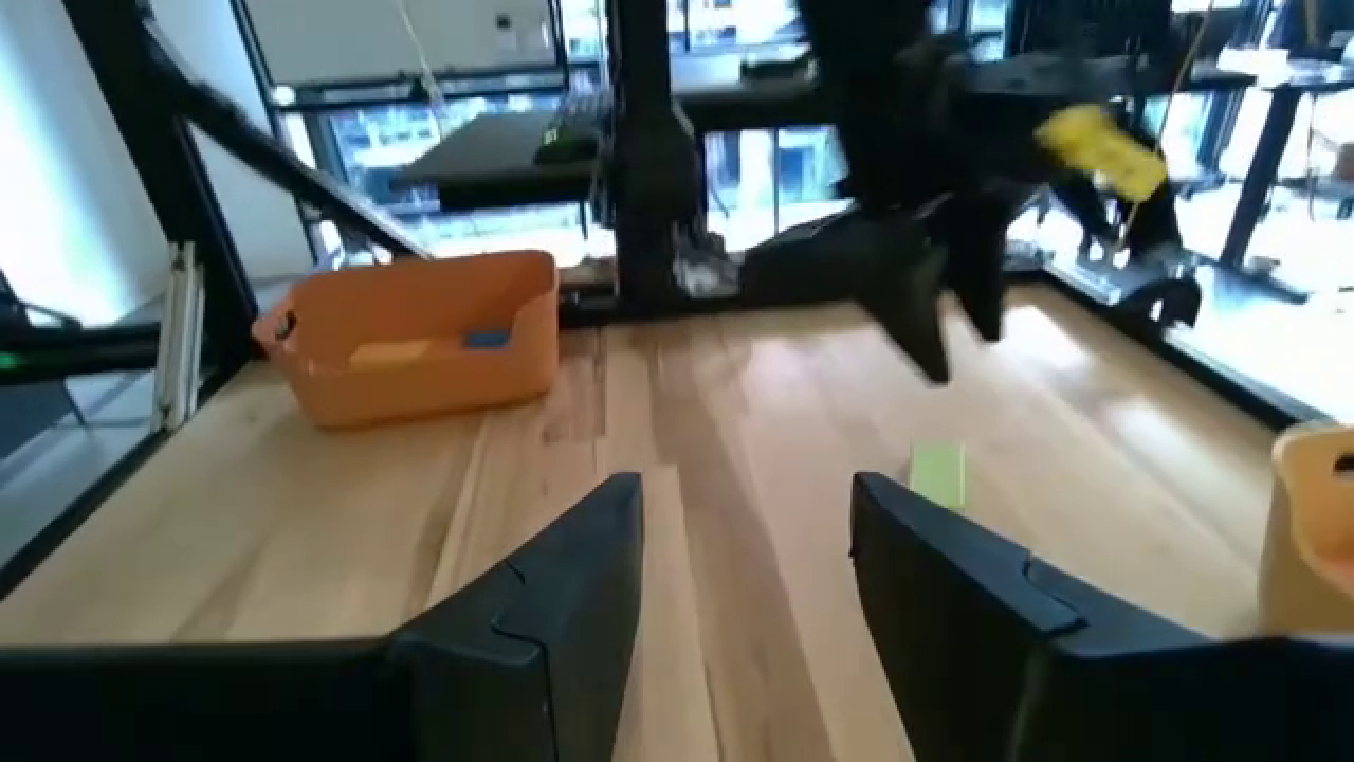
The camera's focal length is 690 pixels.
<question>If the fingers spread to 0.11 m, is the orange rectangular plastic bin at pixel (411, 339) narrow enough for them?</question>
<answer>No</answer>
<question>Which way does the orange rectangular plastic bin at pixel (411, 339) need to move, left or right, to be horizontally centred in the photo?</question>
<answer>Right</answer>
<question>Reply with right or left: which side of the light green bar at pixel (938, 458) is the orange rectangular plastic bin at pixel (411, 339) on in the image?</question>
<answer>Left</answer>
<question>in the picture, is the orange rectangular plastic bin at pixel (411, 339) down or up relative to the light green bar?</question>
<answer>Up</answer>
